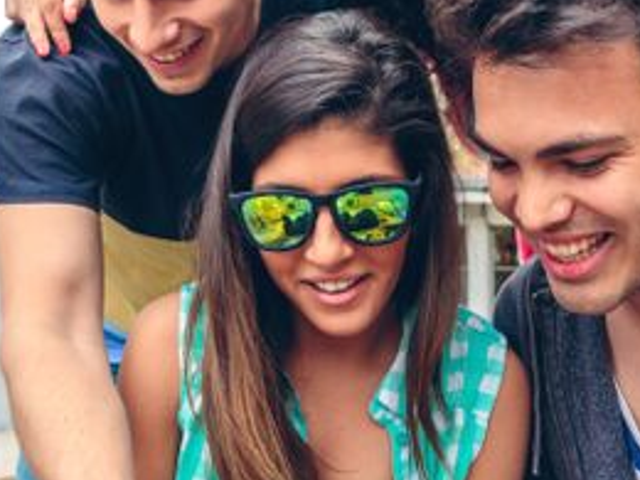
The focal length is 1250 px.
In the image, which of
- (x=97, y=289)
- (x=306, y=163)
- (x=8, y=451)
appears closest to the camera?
(x=306, y=163)

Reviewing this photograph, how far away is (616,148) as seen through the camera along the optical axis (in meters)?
1.64

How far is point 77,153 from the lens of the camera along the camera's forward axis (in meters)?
2.25

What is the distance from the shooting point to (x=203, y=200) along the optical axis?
84.1 inches

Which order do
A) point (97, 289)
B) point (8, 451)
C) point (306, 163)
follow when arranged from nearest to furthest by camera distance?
point (306, 163), point (97, 289), point (8, 451)

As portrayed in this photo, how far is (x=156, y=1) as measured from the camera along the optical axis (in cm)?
210

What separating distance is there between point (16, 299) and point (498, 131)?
915 millimetres

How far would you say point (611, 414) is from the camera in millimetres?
1842

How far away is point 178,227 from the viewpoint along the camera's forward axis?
2567 mm

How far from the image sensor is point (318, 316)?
1.84 meters

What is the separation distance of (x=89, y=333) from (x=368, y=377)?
49cm

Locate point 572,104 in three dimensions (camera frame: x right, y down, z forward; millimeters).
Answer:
(333, -179, 1642)

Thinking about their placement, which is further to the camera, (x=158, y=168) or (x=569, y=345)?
(x=158, y=168)

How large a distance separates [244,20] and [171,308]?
1.95ft

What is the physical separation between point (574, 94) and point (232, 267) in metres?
0.60

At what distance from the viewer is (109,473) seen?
1.79 meters

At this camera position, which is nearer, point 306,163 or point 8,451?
point 306,163

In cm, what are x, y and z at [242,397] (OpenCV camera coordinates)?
(-12, 24, 187)

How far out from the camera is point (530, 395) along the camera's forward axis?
195cm

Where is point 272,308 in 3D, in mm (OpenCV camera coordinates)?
(-77, 112, 2018)

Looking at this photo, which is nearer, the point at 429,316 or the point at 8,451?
the point at 429,316

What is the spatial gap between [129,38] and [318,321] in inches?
24.4

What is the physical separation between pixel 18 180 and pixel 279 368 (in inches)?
23.9
